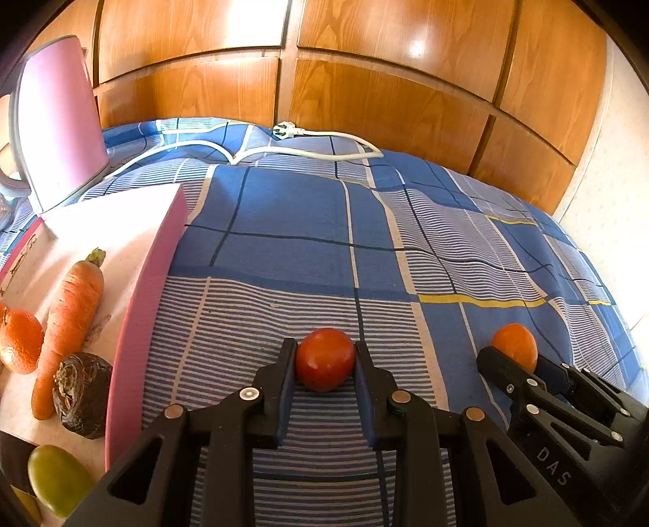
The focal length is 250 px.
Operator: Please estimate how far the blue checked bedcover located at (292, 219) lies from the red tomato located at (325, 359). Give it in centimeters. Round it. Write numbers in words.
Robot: thirteen centimetres
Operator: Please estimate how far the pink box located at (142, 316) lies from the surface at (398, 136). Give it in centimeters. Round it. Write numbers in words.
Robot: forty-four centimetres
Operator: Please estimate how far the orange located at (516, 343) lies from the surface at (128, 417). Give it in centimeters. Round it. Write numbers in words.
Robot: twenty centimetres
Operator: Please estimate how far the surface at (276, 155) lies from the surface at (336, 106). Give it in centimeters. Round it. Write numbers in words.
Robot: seventeen centimetres
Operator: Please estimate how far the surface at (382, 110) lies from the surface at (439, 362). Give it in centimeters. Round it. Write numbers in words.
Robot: thirty-nine centimetres
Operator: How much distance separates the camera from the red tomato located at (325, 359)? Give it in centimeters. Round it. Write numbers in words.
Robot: ten centimetres
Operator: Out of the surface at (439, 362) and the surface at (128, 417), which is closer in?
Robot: the surface at (128, 417)
